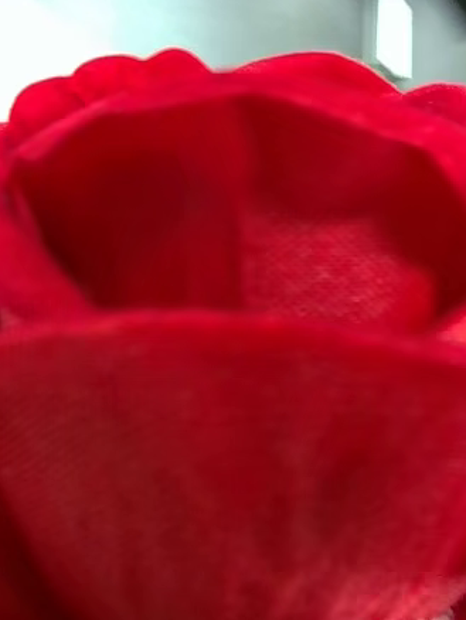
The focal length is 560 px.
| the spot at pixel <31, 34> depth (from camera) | 0.40 m |
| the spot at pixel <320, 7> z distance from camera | 2.13 m |
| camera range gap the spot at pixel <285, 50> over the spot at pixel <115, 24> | 0.51 m |
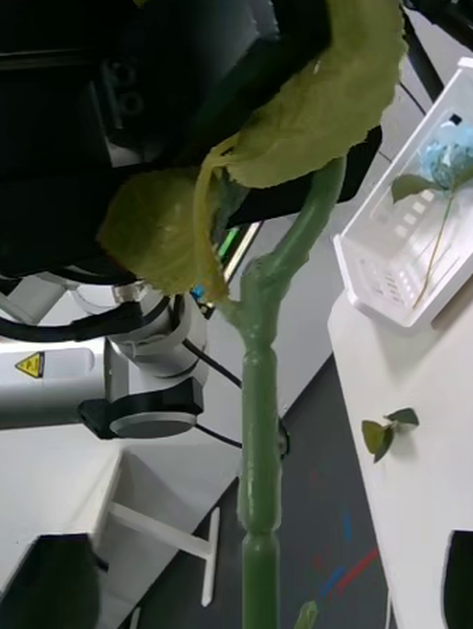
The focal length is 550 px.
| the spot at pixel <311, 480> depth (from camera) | 2.46 m |
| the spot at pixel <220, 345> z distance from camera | 2.70 m |
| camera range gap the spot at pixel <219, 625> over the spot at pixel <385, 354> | 1.73 m |
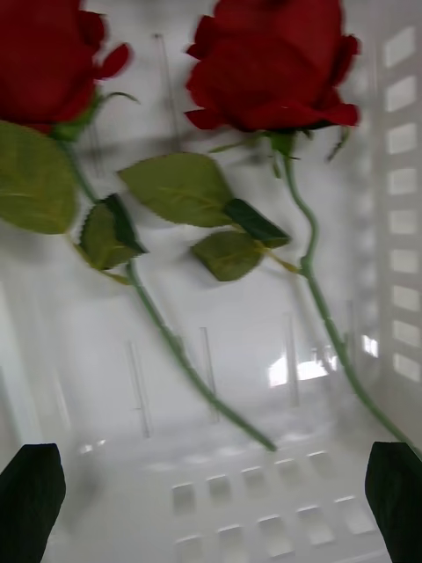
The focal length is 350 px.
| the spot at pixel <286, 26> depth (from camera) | 0.14 m |
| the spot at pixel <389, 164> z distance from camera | 0.22 m |
